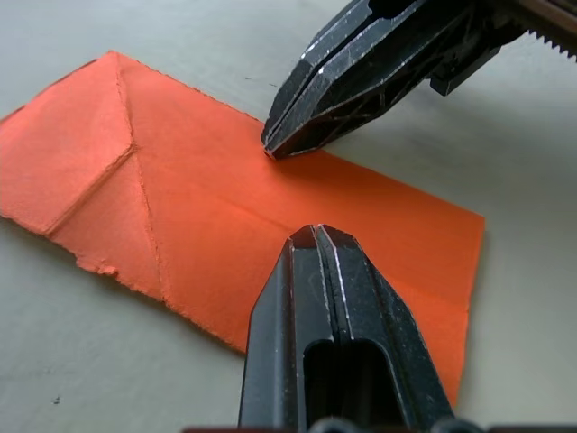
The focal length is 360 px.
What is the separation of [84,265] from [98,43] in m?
0.101

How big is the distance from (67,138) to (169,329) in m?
0.066

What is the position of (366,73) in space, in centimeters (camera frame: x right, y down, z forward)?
(2.2, -3.9, 9.8)

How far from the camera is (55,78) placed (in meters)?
0.123

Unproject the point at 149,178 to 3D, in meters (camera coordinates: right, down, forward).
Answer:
(-0.040, -0.011, 0.101)

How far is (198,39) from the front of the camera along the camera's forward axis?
0.156m

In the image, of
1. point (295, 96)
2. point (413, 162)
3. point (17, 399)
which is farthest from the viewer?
point (413, 162)

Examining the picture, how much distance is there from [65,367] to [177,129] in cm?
7.4

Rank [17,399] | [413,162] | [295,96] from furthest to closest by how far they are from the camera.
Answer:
[413,162] > [295,96] > [17,399]

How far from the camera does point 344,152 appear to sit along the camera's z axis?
129mm

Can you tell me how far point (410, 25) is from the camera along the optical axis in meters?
0.095

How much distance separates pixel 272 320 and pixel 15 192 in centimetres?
8.1

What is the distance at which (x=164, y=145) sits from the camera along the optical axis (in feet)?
0.361

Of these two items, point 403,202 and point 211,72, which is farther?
point 211,72

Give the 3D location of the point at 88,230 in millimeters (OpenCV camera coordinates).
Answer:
(-52, 4, 91)

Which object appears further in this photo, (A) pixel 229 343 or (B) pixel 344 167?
(B) pixel 344 167

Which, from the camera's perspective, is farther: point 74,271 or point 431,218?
point 431,218

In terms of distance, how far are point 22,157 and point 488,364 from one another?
0.464 ft

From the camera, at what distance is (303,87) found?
0.345ft

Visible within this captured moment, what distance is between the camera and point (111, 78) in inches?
4.92

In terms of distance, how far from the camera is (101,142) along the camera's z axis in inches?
4.16

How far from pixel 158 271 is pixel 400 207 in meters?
0.077

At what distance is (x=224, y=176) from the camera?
0.109 m
